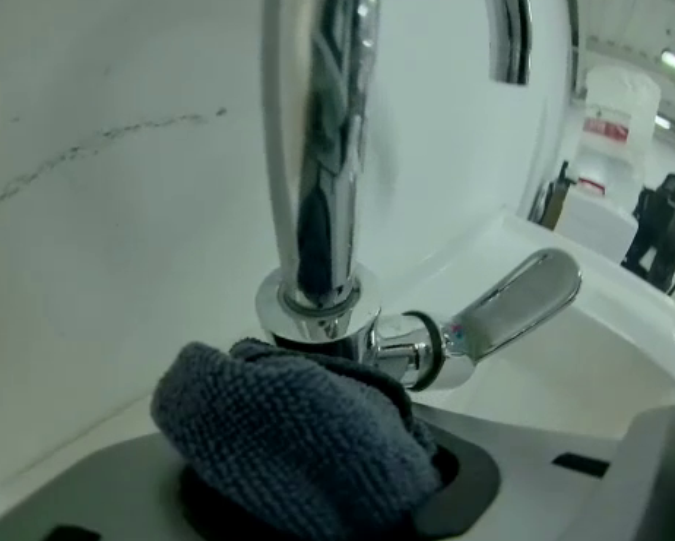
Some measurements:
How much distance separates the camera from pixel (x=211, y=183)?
87 millimeters.

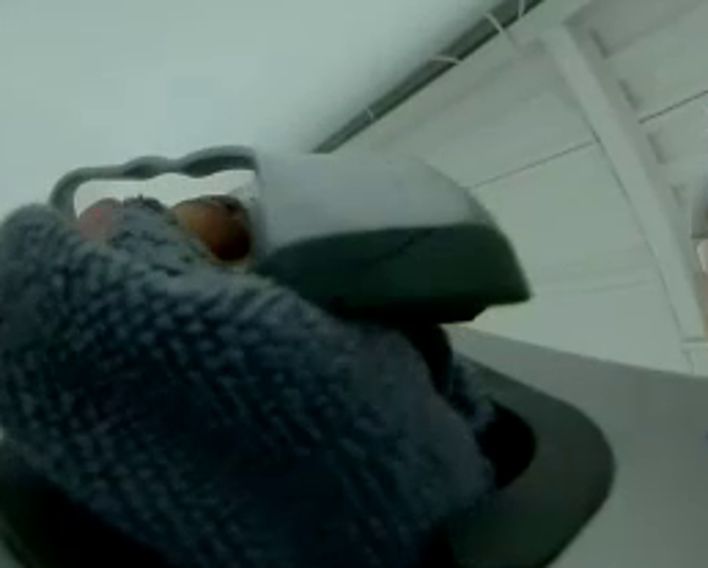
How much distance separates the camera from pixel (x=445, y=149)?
2394 millimeters.

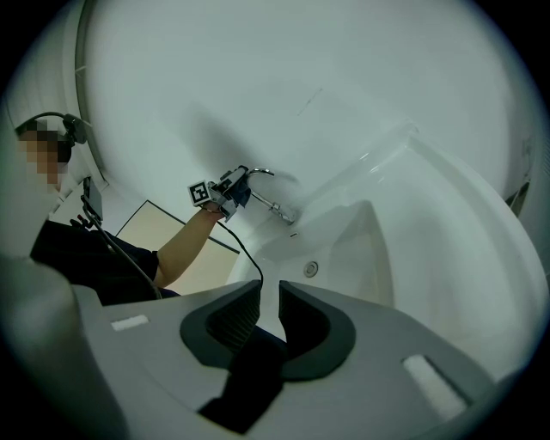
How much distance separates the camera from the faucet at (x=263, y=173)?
406 millimeters.

